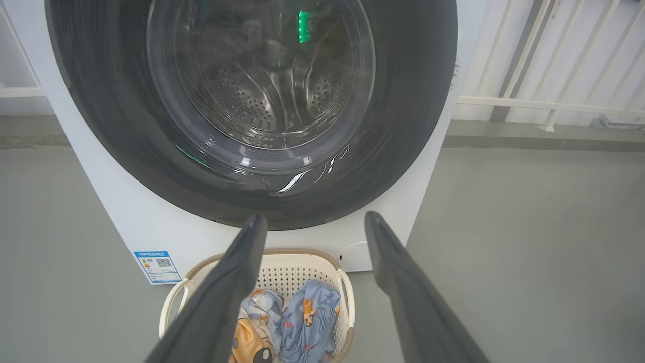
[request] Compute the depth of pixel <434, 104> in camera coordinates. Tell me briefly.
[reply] Estimated at 29.2 cm.
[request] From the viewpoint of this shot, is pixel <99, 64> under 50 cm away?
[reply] yes
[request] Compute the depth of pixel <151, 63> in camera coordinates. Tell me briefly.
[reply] Maybe 29.5 cm.
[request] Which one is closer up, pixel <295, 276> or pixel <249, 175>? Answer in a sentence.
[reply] That's pixel <249, 175>.
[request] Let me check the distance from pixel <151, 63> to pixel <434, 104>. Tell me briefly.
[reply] roughly 34.4 cm
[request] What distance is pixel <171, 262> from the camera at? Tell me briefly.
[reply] 45.9 cm.
